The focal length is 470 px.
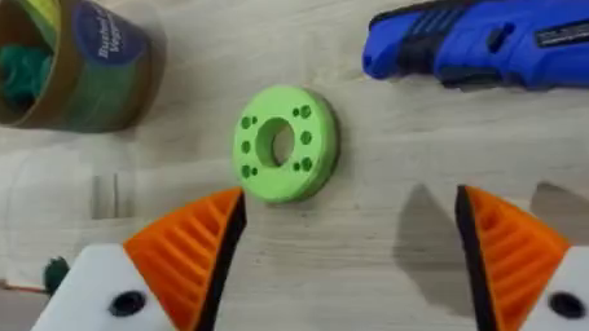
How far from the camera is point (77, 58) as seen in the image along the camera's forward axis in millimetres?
413

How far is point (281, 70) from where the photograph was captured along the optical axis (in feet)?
1.272

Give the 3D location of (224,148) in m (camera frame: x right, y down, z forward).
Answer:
(-0.060, -0.015, 0.417)

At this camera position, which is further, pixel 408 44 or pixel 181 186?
pixel 181 186

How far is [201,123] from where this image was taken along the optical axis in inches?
17.20

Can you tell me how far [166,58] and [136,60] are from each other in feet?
0.092

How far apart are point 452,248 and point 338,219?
0.282 ft

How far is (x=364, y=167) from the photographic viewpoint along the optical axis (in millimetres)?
334

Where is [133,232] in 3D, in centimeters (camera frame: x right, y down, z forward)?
(-15.6, 6.6, 47.8)

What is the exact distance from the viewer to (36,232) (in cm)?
58.5

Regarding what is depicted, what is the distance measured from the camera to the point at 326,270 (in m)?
0.344

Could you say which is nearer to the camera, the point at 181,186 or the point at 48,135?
the point at 181,186

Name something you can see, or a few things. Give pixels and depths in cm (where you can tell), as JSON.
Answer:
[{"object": "bucket", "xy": [64, 58], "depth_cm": 40.5}, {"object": "blue screwdriver", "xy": [563, 32], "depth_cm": 22.5}, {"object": "bright green ring-shaped disc", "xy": [285, 142]}]

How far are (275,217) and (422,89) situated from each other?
151 millimetres

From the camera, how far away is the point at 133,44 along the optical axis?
463 millimetres

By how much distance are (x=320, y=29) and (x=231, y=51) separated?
9.3cm

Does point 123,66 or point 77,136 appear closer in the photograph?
point 123,66

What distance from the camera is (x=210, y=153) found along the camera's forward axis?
426 millimetres
